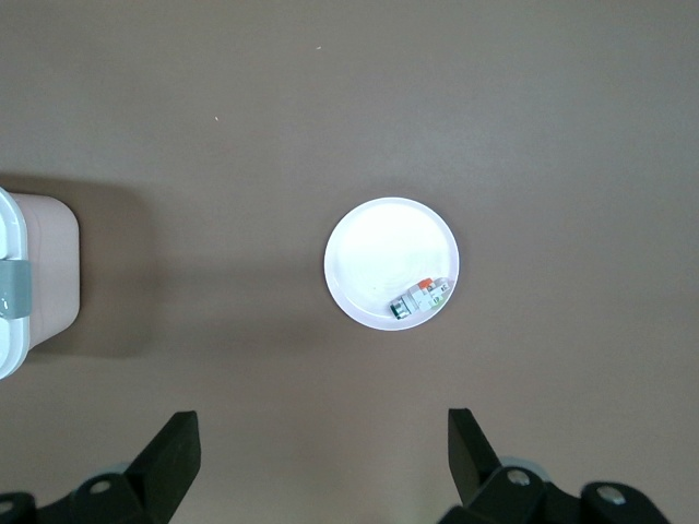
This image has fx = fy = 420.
What depth does the camera see the white plate at (371, 255) at, in millimetres? Roughly is fine. Number only.
Answer: 592
camera to the white lidded box at (34, 274) distance pls
Report lengths in millimetres. Roughly is fine. Number only.
Answer: 496
How far into the scene is point (123, 97), counting from the camera, in millimetres? Roughly is fine. Number only.
Answer: 578
